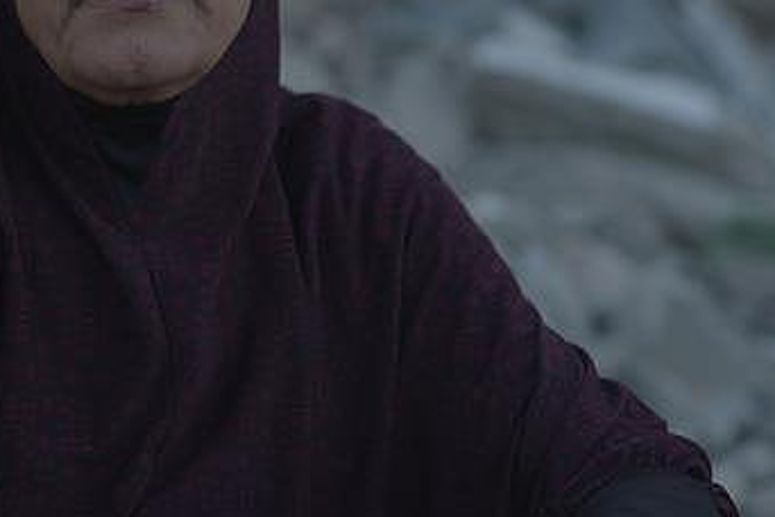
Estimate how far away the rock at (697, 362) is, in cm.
374.2
